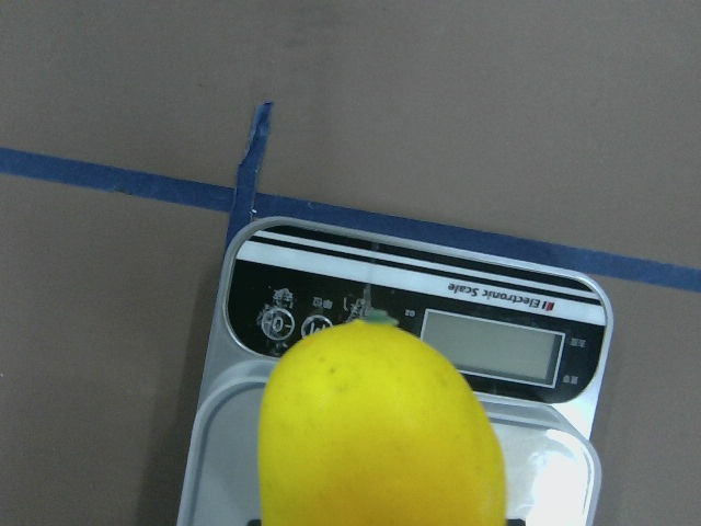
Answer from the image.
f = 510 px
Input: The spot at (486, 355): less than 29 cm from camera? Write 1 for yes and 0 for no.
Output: 1
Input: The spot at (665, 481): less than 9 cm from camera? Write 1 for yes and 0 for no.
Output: 0
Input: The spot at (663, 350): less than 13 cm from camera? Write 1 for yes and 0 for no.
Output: 0
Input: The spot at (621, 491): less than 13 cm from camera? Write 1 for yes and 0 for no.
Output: 0
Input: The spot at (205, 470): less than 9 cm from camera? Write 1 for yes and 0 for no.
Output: 0
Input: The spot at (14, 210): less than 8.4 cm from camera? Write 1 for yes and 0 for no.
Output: 0
